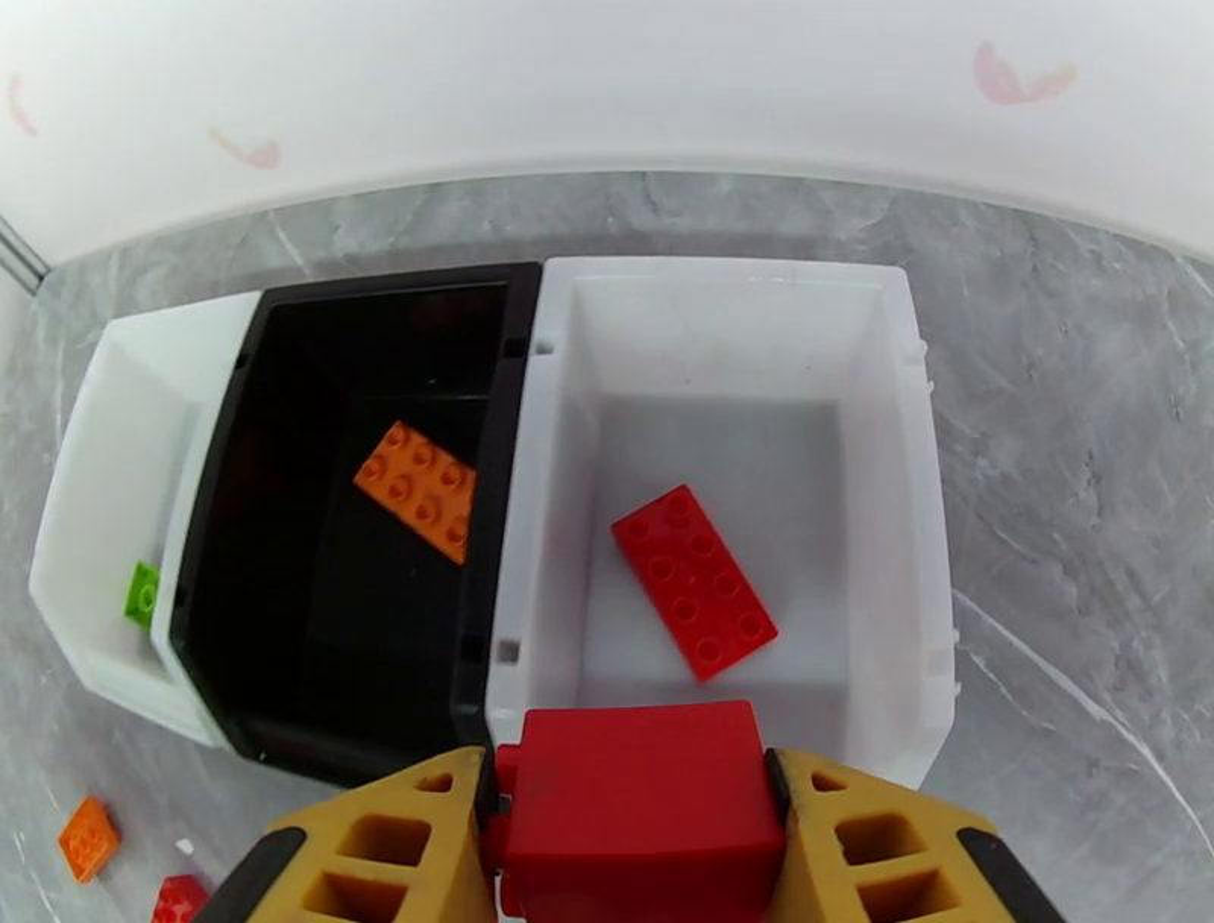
In real life, the bigger of the black container at column 331, row 639 and the red lego at column 718, row 623 is the black container.
The black container at column 331, row 639 lies, in relation to the red lego at column 718, row 623, on the left side of it in the image.
In this photo, the way the red lego at column 718, row 623 must go, left or right, to reach the orange lego at column 419, row 481 is left.
In image terms, the vertical direction the red lego at column 718, row 623 must move to reach the orange lego at column 419, row 481 is up.
The answer for where the black container at column 331, row 639 is vertically in the image relative to the orange lego at column 419, row 481 is down.
